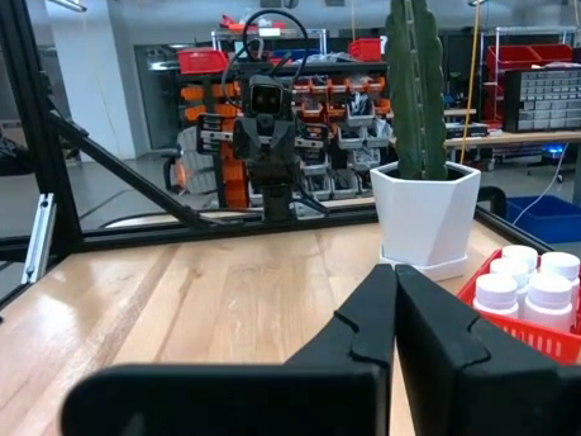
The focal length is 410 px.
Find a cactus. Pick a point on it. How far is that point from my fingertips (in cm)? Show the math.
Where the fingertips would meet: at (391, 280), depth ≈ 10.9 cm
Cactus: at (413, 43), depth ≈ 47.7 cm
Forward = object depth - fingertip depth = 47.7 - 10.9 = 36.8 cm
Right of the fingertips ≈ 6.1 cm
Down from the fingertips ≈ -21.2 cm
Distance = √(forward² + right² + down²) = √(36.8² + 6.1² + (-21.2)²) = 42.9 cm
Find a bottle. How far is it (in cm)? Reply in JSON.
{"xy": [547, 307], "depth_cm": 36.9}
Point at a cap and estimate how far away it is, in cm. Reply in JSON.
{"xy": [558, 262], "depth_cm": 40.3}
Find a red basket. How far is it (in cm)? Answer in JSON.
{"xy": [558, 345], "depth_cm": 32.6}
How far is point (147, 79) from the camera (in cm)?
497.1
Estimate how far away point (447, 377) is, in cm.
6.3
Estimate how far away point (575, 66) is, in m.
2.52
